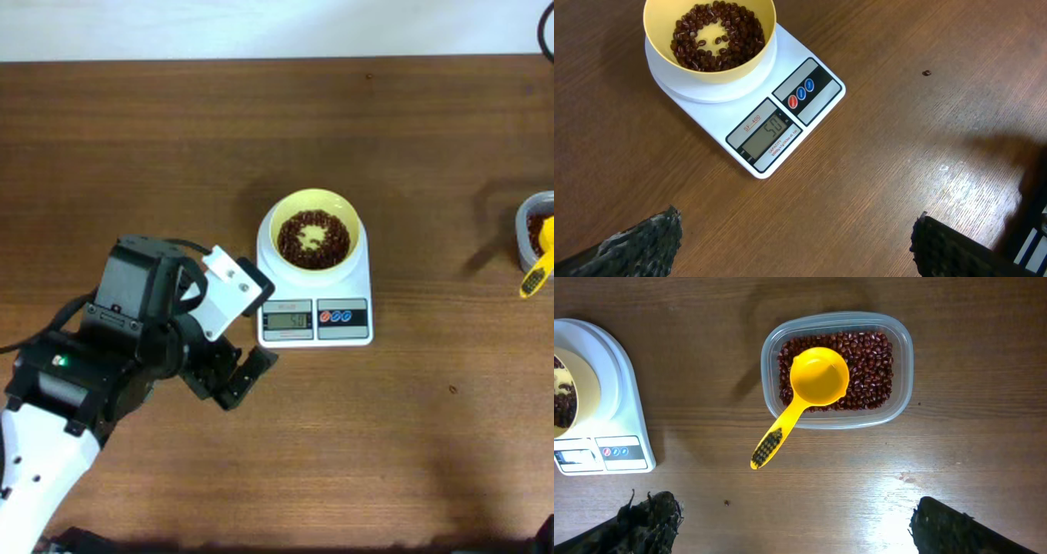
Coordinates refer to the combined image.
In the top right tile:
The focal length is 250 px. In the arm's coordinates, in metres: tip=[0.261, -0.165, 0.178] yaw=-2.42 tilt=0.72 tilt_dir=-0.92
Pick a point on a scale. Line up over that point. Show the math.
Scale: pixel (820, 95)
Where the gripper would land: (787, 212)
Gap right in the picture ≈ 0.035 m
Gap up in the picture ≈ 0.133 m
Picture right, in the arm's axes = (cos(yaw), sin(yaw)) = (cos(-2.42), sin(-2.42)) = (-0.751, -0.661)
Picture up, in the arm's axes = (-sin(yaw), cos(yaw)) = (0.661, -0.751)
Move = gap right × picture right + gap up × picture up = 0.035 × (-0.751, -0.661) + 0.133 × (0.661, -0.751) = (0.062, -0.123) m
Target = tip + move = (0.261, -0.165) + (0.062, -0.123) = (0.323, -0.288) m
Length of the move = √(0.062² + (-0.123)²) = 0.138 m
Lined up before moving (within 0.02 m)? 0.138 ≥ 0.02, so no
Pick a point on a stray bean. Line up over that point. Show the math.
Stray bean: pixel (927, 73)
Where the gripper would land: (787, 212)
Gap right in the picture ≈ 0.187 m
Gap up in the picture ≈ 0.183 m
Picture right, in the arm's axes = (cos(yaw), sin(yaw)) = (cos(-2.42), sin(-2.42)) = (-0.751, -0.661)
Picture up, in the arm's axes = (-sin(yaw), cos(yaw)) = (0.661, -0.751)
Move = gap right × picture right + gap up × picture up = 0.187 × (-0.751, -0.661) + 0.183 × (0.661, -0.751) = (-0.019, -0.261) m
Target = tip + move = (0.261, -0.165) + (-0.019, -0.261) = (0.242, -0.426) m
Length of the move = √((-0.019)² + (-0.261)²) = 0.262 m
Lined up before moving (within 0.02 m)? 0.262 ≥ 0.02, so no
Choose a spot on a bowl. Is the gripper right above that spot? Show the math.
Bowl: pixel (750, 67)
Where the gripper would land: (787, 212)
Gap right in the picture ≈ -0.041 m
Gap up in the picture ≈ 0.138 m
Picture right, in the arm's axes = (cos(yaw), sin(yaw)) = (cos(-2.42), sin(-2.42)) = (-0.751, -0.661)
Picture up, in the arm's axes = (-sin(yaw), cos(yaw)) = (0.661, -0.751)
Move = gap right × picture right + gap up × picture up = -0.041 × (-0.751, -0.661) + 0.138 × (0.661, -0.751) = (0.122, -0.077) m
Target = tip + move = (0.261, -0.165) + (0.122, -0.077) = (0.383, -0.242) m
Length of the move = √(0.122² + (-0.077)²) = 0.144 m
Lined up (within 0.02 m)? 0.144 ≥ 0.02, so no
